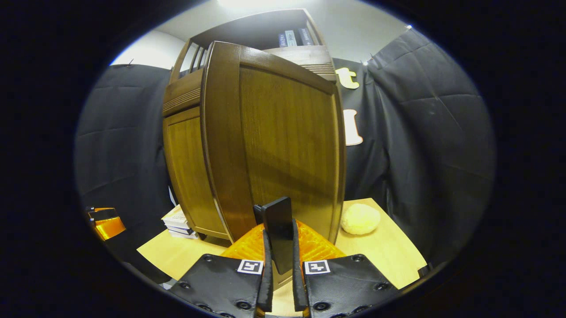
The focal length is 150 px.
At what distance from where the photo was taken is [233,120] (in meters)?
0.14

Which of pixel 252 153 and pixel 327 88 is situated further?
pixel 327 88

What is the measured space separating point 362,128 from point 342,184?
2.580 feet

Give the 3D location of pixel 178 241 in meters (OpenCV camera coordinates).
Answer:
(-0.542, 0.461, 0.465)

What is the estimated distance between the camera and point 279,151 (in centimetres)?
20.0

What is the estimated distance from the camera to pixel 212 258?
6.1cm

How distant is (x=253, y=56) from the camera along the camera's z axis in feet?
0.46

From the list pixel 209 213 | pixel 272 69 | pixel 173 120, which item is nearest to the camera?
pixel 272 69

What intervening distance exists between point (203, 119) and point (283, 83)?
0.14 m

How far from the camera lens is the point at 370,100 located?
0.84 m

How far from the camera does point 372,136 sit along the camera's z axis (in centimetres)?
88.6

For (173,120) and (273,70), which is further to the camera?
(173,120)

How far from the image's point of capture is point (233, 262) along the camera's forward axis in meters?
0.06

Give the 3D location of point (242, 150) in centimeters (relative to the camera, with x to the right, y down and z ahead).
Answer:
(-4.6, -1.5, 15.4)

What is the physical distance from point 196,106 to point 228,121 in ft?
0.98

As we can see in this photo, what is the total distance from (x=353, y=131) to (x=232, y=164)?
3.161 ft

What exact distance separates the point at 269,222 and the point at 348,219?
20.64 inches

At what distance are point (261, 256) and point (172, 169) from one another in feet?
1.61

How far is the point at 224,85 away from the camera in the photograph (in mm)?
125

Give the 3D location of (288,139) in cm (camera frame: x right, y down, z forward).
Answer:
(0.6, -3.9, 20.9)

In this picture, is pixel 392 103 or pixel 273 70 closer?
pixel 273 70

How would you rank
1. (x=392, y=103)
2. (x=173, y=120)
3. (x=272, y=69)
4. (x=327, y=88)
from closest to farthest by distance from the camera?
1. (x=272, y=69)
2. (x=327, y=88)
3. (x=173, y=120)
4. (x=392, y=103)

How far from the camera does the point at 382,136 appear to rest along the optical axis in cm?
80.8
